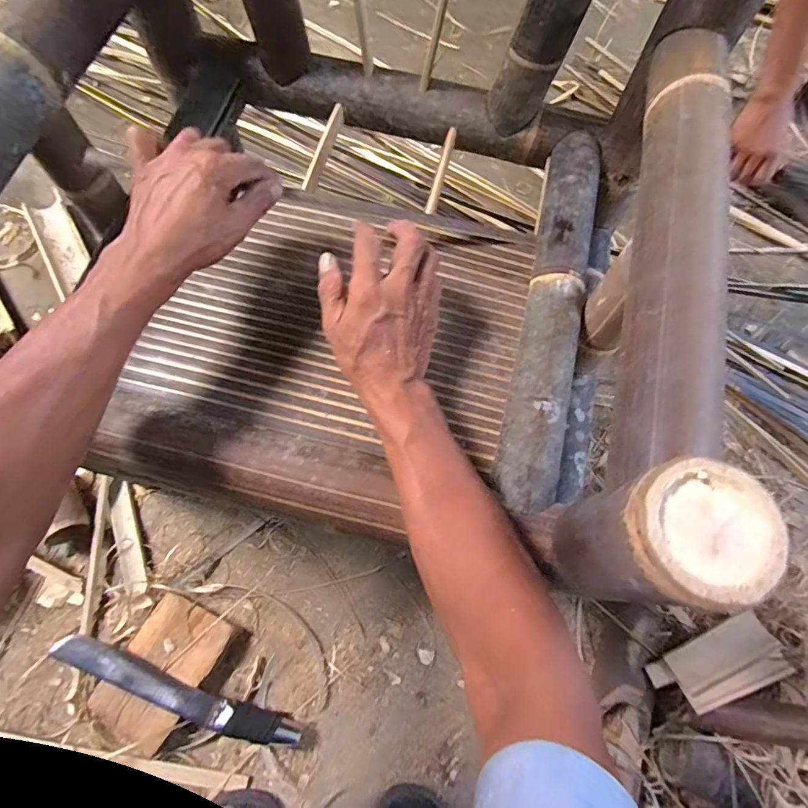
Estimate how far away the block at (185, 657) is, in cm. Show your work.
Endpoints: (210, 611), (114, 743)
True span: about 22.1 cm
Span in pixels = sqrt((210 - 114)^2 + (743 - 611)^2) = 163 px
Focal length: about 460 px
Depth = focal length * true span / span in pixels = 460 * 22.1 / 163 = 62.4 cm
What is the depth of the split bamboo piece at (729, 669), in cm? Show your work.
Endpoints: (654, 687), (766, 629)
True span: about 16.0 cm
Span in pixels = sqrt((766 - 654)^2 + (687 - 629)^2) = 126 px
Depth = focal length * true span / span in pixels = 460 * 16.0 / 126 = 58.4 cm
